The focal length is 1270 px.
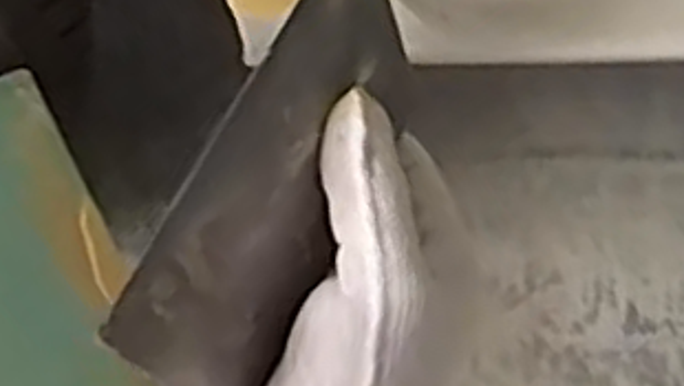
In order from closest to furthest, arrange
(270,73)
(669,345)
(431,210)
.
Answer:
(270,73)
(431,210)
(669,345)

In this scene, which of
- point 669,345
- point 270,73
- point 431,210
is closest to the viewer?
point 270,73

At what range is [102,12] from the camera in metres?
0.847

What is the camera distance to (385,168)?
1.239ft

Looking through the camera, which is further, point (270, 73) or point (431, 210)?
point (431, 210)

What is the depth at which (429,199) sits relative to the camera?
0.407 metres

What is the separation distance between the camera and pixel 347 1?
0.374 m

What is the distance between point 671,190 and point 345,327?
0.479m

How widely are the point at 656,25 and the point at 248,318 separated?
0.236m

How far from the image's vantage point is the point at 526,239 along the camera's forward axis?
2.554 feet

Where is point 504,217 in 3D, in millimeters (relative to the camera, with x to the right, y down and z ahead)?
(100, 15, 782)

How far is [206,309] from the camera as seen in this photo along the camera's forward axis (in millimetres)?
361

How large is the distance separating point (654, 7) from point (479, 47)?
0.240ft

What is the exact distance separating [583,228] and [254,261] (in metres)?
0.447

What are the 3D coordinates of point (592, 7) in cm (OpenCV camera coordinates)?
(10.1, -7.5, 50.6)

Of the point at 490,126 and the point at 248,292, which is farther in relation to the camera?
the point at 490,126

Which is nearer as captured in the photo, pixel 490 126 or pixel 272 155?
pixel 272 155

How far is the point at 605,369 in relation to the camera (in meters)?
0.756

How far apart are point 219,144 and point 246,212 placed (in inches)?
0.95

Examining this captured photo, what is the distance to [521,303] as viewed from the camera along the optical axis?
0.767 m

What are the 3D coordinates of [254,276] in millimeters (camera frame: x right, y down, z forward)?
(-25, 24, 374)

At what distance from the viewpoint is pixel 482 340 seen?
0.762 m

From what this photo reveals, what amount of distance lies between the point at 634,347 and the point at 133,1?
0.395 metres
